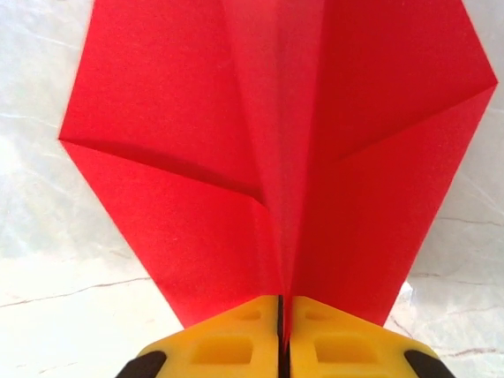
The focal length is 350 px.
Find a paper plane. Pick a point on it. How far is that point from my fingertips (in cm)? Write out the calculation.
Where the fingertips would meet: pixel (283, 314), depth: about 9.3 cm
Paper plane: pixel (282, 147), depth: about 9.3 cm
Forward = object depth - fingertip depth = 9.3 - 9.3 = 0.0 cm
Right of the fingertips: about 0.0 cm
Down from the fingertips: about -4.5 cm
Distance = sqrt(forward^2 + right^2 + down^2) = sqrt(0.0^2 + 0.0^2 + (-4.5)^2) = 4.5 cm
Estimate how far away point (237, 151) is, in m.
0.10
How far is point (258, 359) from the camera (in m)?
0.06
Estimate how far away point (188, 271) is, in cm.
10.7
